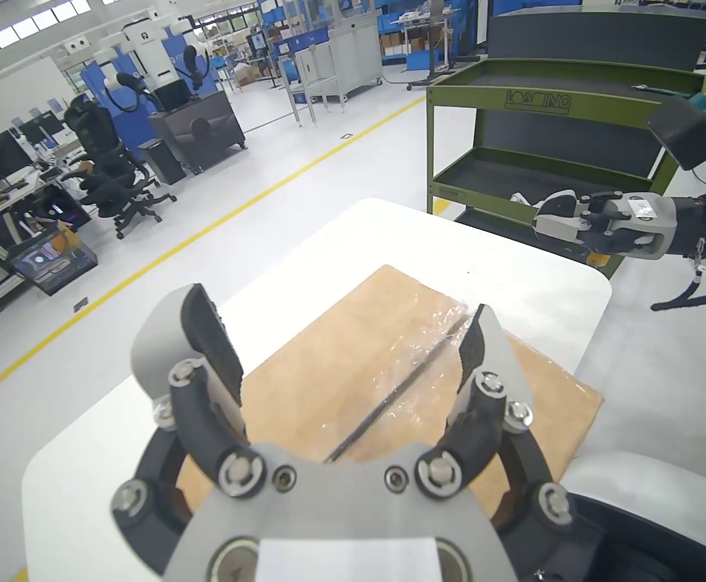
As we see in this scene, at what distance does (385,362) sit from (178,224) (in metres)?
2.753

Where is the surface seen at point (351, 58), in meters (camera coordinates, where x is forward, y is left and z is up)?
(3.749, -0.116, 3.510)

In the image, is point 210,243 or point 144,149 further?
point 144,149

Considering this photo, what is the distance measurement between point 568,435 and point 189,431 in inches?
9.46

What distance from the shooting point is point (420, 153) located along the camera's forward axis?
2.313 m

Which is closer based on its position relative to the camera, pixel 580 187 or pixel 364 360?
pixel 364 360

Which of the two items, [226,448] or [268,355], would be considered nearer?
[226,448]

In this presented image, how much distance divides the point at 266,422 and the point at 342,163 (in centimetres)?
265.3

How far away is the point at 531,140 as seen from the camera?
98.0 centimetres

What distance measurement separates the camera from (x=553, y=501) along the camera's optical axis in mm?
62

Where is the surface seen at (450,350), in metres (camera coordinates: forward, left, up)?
(0.245, -0.100, -0.052)

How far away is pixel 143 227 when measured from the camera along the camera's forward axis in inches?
99.58

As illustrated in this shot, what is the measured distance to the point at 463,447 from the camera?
6.7 centimetres

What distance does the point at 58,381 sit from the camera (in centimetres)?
142.0

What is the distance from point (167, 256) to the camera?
2.059 m

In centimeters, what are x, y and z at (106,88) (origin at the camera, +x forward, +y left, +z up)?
(253.7, 252.5, 219.4)

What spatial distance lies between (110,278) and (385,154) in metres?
2.601

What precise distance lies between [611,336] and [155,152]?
14.098ft

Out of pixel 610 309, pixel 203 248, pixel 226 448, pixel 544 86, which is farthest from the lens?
pixel 203 248

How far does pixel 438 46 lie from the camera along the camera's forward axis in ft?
12.521

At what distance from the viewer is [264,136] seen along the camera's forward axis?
12.134 feet

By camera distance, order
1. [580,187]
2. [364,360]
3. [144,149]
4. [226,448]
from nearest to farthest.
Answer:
[226,448]
[364,360]
[580,187]
[144,149]

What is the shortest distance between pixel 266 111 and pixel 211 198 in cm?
314.6
